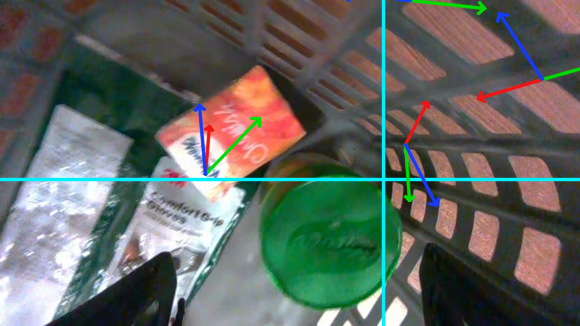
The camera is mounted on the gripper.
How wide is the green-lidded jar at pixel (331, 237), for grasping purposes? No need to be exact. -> About 6 cm.
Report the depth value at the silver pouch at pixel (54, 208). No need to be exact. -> Roughly 16 cm from the viewpoint.
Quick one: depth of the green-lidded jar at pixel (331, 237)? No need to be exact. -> That's 12 cm.
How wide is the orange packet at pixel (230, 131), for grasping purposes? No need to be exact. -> Something like 4 cm.
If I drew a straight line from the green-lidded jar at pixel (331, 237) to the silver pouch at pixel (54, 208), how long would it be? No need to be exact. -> It comes to 16 cm.
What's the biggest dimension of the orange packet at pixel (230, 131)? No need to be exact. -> close to 6 cm
